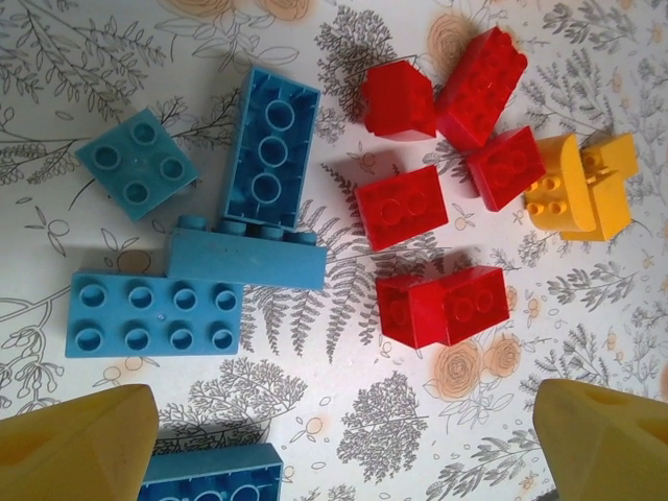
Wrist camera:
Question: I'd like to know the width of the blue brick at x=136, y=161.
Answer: approximately 3.0cm

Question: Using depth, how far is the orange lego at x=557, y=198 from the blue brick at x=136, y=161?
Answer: approximately 23.5cm

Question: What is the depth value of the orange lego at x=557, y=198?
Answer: approximately 25.1cm

